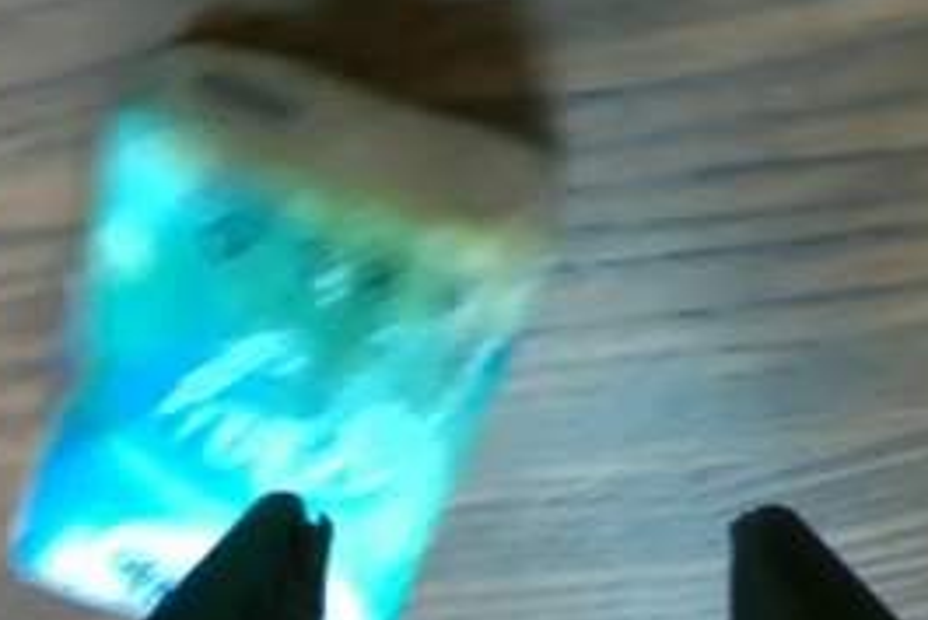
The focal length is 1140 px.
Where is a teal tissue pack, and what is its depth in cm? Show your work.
Position in the image: (323, 218)
Opposite edges: (71, 306), (492, 396)
Apparent span = sqrt((492 - 71)^2 + (396 - 306)^2) = 431 px
Physical span ≈ 5.2 cm
Distance from the camera = focal length * physical span / apparent span = 1140 * 5.2 / 431 = 13.8 cm
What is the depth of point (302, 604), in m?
0.087
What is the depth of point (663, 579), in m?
0.187
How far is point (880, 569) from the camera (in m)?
0.187
